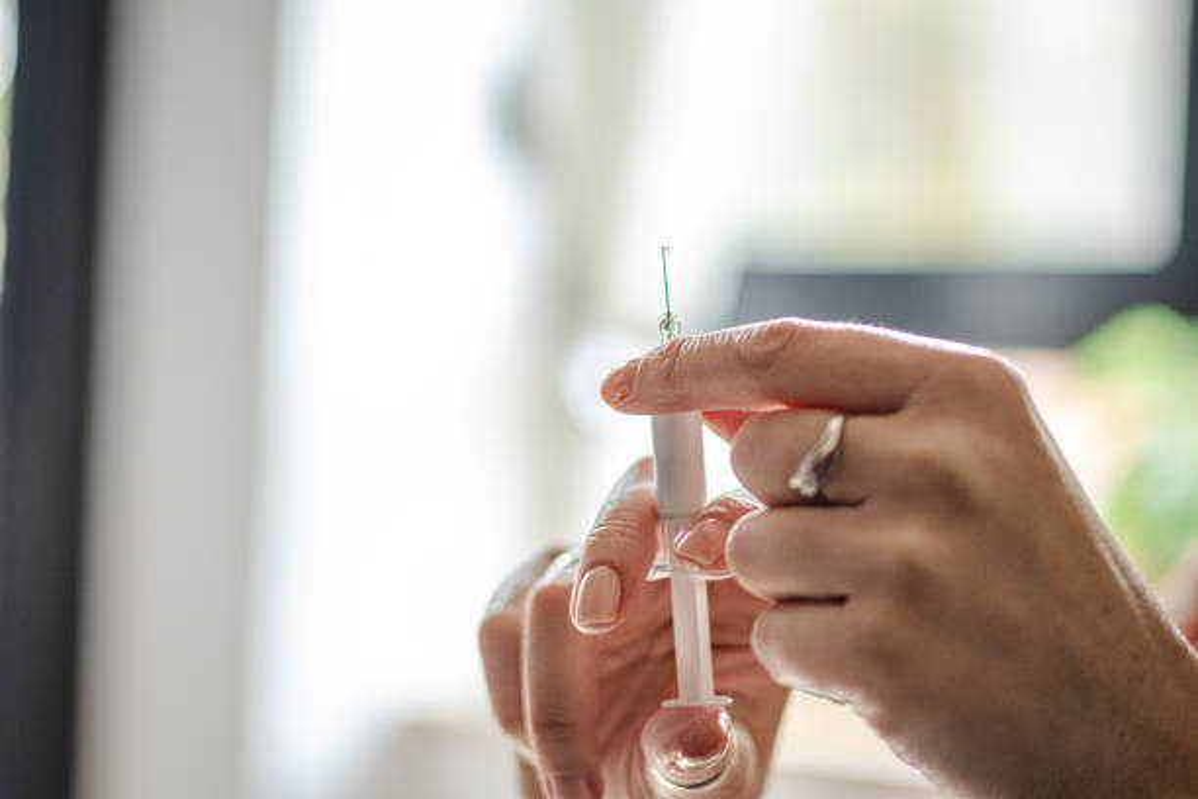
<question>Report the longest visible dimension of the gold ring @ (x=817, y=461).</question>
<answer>It comes to about 20mm.</answer>
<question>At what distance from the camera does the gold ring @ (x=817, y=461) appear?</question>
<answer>That's 370mm.</answer>
